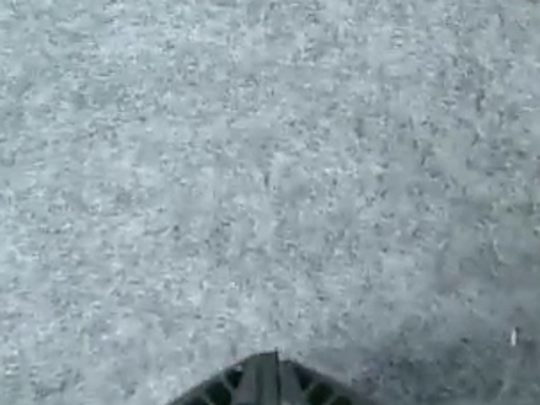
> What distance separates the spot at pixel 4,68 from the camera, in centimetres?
22.5
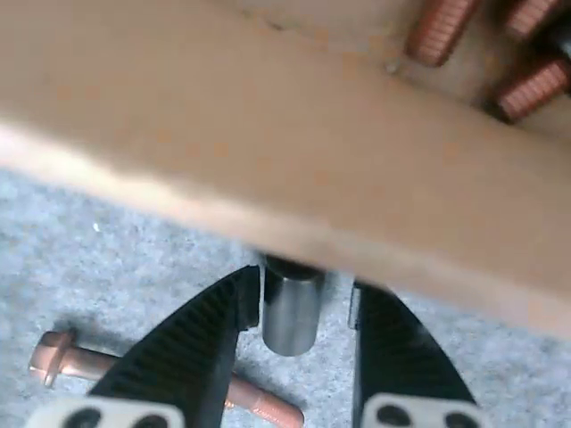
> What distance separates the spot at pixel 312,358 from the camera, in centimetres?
15.4
